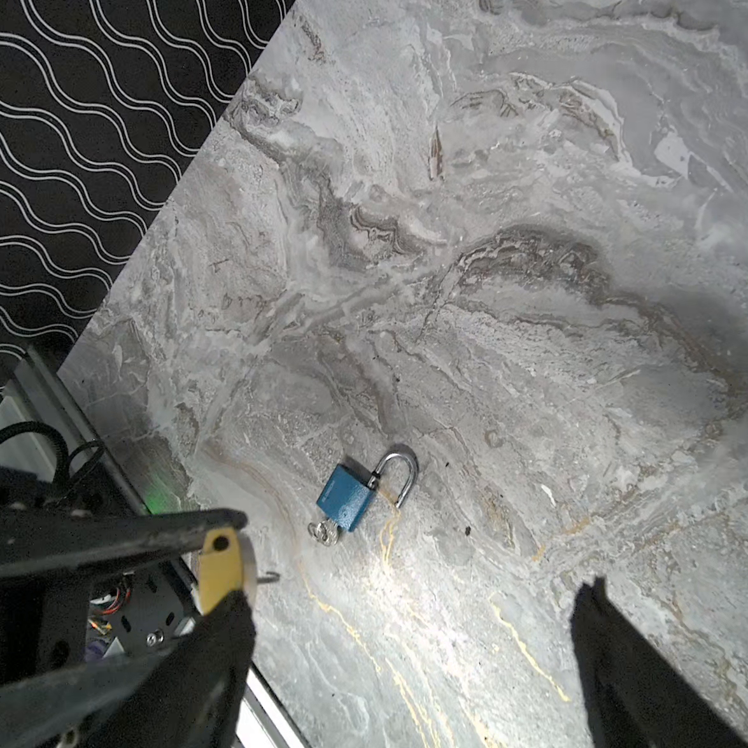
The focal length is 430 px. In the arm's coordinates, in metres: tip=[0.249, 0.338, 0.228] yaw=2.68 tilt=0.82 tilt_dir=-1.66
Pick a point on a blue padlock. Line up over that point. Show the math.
Blue padlock: at (347, 495)
Where the gripper would land: (522, 541)
Offset right in the picture ≈ -0.127 m
Offset up in the picture ≈ 0.029 m
Picture right, in the arm's axes = (cos(yaw), sin(yaw)) = (cos(2.68), sin(2.68)) = (-0.895, 0.445)
Picture up, in the arm's axes = (-sin(yaw), cos(yaw)) = (-0.445, -0.895)
Move = offset right × picture right + offset up × picture up = -0.127 × (-0.895, 0.445) + 0.029 × (-0.445, -0.895) = (0.101, -0.082) m
Goal = tip + move = (0.249, 0.338) + (0.101, -0.082) = (0.350, 0.256) m
Length of the move = √(0.101² + (-0.082)²) = 0.130 m
Lined up to begin with (within 0.02 m)? 0.130 ≥ 0.02, so no
